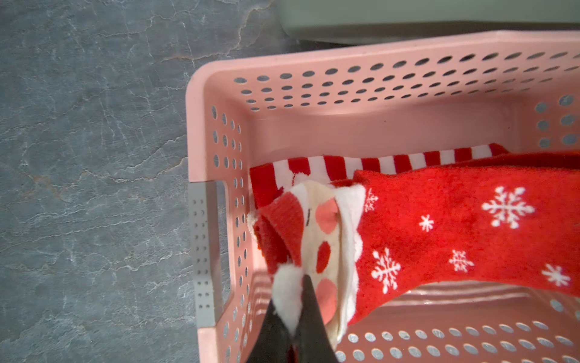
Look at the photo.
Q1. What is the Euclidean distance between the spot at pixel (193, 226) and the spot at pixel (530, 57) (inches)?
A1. around 9.3 in

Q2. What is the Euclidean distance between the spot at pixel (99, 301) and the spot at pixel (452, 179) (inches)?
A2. around 13.2 in

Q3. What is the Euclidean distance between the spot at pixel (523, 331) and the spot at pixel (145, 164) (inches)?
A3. around 14.5 in

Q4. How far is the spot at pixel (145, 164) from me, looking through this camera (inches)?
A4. around 8.0 in

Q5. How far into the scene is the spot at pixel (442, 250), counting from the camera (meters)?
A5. around 0.142 m

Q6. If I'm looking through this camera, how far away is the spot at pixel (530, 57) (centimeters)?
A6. around 13.3 cm

